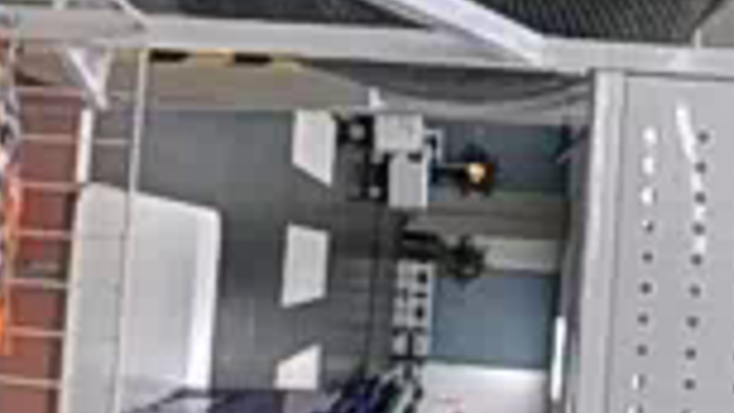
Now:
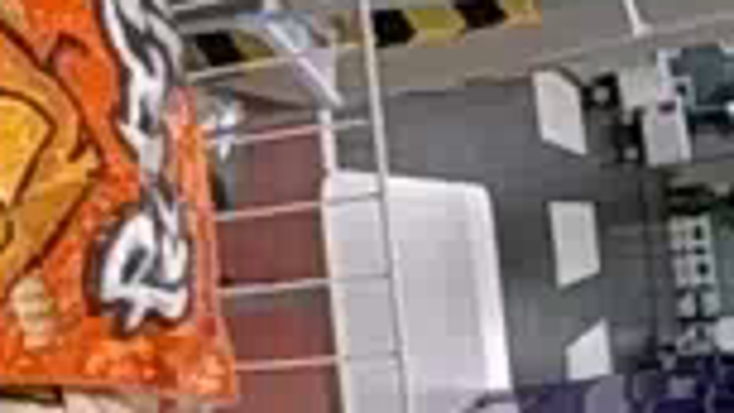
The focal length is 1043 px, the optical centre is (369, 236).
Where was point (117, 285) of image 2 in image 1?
out of view
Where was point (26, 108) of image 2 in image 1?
out of view
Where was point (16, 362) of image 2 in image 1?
out of view
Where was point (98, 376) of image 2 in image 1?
out of view
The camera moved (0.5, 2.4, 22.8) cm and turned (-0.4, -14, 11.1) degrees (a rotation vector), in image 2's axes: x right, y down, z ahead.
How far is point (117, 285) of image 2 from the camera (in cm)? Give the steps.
In image 1: out of view, so can't triangulate
Estimated depth ≈ 27.6 cm
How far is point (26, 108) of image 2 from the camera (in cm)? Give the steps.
In image 1: out of view, so can't triangulate
Estimated depth ≈ 23.2 cm
